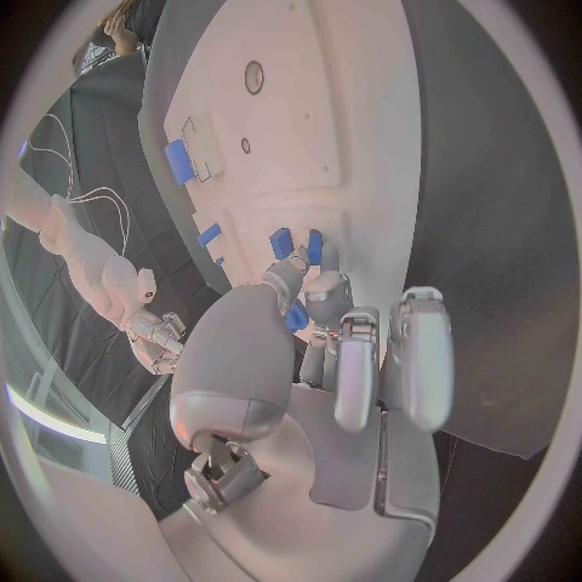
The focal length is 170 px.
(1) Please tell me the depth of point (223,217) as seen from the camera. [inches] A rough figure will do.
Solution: Roughly 9 in.
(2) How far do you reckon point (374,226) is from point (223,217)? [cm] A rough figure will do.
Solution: Roughly 21 cm.
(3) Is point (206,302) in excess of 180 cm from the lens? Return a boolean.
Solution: False
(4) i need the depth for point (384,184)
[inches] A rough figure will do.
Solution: Roughly 3 in.
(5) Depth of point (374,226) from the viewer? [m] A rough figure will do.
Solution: Roughly 0.11 m.
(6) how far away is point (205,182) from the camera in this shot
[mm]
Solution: Roughly 221 mm.
